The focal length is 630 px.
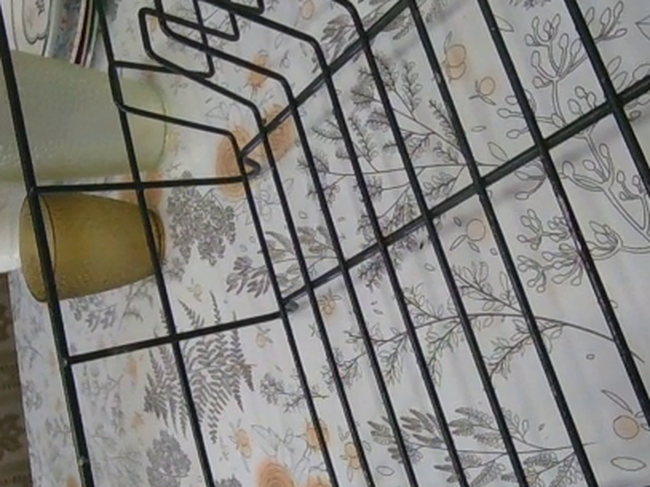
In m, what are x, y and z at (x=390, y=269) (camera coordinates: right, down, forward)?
(0.027, 0.011, 0.256)

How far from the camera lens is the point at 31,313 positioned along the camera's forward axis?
27.01 inches

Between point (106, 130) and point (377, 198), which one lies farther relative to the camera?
point (106, 130)

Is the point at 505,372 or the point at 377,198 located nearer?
the point at 505,372

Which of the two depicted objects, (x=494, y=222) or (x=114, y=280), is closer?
(x=494, y=222)

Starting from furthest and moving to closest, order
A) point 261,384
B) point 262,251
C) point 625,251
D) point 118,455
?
point 118,455 > point 261,384 > point 262,251 > point 625,251

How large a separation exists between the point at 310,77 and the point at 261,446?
21.0 cm

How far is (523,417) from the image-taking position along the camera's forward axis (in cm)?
23.1

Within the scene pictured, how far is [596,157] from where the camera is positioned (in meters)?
0.209

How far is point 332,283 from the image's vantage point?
1.023ft

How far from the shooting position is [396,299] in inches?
10.35

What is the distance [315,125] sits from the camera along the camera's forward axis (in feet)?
1.039

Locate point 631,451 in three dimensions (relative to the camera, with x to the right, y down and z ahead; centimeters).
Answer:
(10.2, 6.9, 20.1)

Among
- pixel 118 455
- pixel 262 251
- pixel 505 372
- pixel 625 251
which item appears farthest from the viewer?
pixel 118 455

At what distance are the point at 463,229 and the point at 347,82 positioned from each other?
0.096m

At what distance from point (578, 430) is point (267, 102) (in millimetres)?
229

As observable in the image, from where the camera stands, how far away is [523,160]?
20.2 centimetres

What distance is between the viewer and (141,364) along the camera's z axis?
48.1 cm

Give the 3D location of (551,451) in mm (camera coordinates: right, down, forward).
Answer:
(83, 76, 223)

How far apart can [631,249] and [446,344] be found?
86 millimetres

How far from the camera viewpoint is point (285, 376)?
34.3cm

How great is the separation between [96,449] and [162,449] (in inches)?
5.30

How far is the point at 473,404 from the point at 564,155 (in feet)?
0.340
